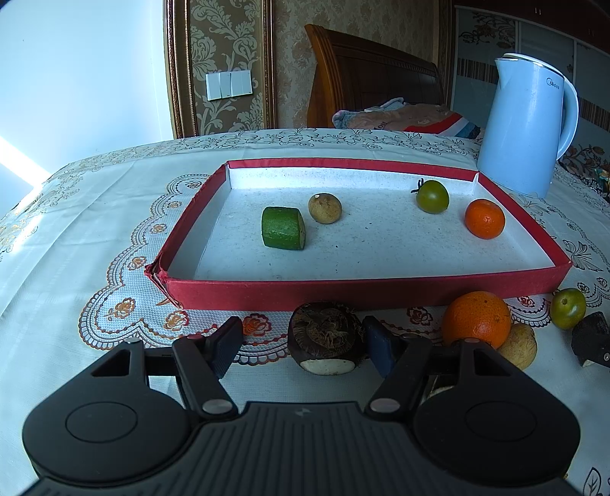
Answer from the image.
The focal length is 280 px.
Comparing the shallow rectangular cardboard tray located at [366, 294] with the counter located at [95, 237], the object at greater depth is the counter.
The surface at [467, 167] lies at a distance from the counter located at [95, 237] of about 54.7 centimeters.
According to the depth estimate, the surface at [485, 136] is 39.2 centimeters from the camera.
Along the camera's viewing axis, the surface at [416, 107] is 139.4 centimeters out.
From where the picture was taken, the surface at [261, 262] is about 21.5 centimeters away.
